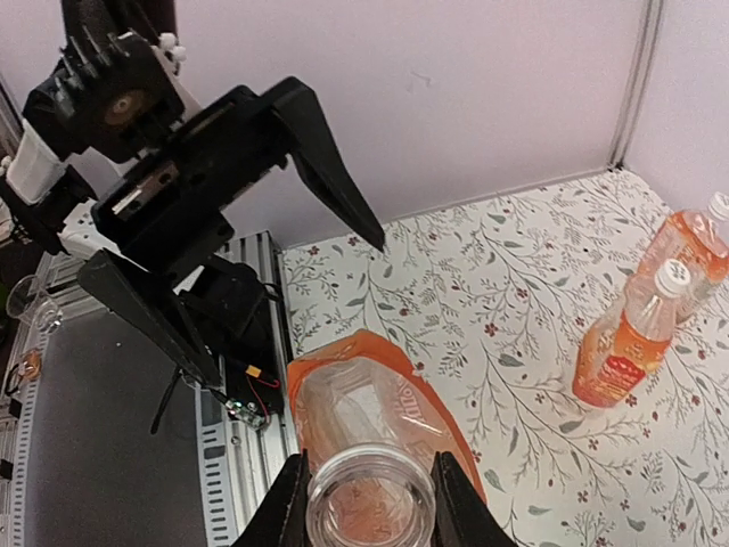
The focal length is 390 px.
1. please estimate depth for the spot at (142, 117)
Approx. 113 mm.
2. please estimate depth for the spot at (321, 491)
Approx. 78 mm.
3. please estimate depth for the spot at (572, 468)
Approx. 346 mm.
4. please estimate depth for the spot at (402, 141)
Approx. 579 mm.
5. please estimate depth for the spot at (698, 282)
Approx. 358 mm.
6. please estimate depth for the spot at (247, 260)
Approx. 603 mm.
